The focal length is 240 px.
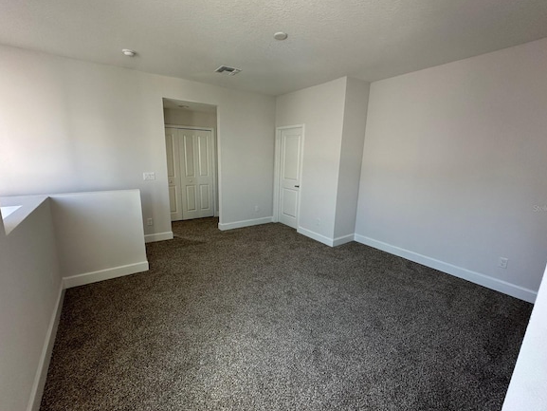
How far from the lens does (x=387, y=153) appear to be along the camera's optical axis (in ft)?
12.5

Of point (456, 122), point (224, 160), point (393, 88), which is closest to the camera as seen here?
point (456, 122)

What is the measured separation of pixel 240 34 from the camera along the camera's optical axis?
2389 mm

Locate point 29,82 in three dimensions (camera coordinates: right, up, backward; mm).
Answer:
(-3000, 1510, -2848)

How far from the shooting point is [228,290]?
8.77ft

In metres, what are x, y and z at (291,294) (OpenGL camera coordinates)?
(0.19, -0.99, -2.66)

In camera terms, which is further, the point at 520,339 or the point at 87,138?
the point at 87,138

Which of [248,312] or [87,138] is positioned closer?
[248,312]

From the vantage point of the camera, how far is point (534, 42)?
248cm

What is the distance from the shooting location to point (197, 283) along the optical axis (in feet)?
9.19

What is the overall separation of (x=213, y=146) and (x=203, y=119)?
0.64m

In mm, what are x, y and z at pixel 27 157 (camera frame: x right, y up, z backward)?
(-3153, 616, -2960)

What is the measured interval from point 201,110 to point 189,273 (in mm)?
3533

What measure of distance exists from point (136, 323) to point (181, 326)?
410mm

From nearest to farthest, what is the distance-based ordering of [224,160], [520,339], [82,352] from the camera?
[82,352], [520,339], [224,160]

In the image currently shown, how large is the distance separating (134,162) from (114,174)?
330 mm

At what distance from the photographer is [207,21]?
2164 mm

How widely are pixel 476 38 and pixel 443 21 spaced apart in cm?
58

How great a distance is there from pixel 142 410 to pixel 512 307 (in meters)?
3.50

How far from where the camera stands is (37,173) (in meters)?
3.04

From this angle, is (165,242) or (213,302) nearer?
(213,302)

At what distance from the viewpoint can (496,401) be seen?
5.14 feet

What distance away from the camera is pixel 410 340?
2054 mm
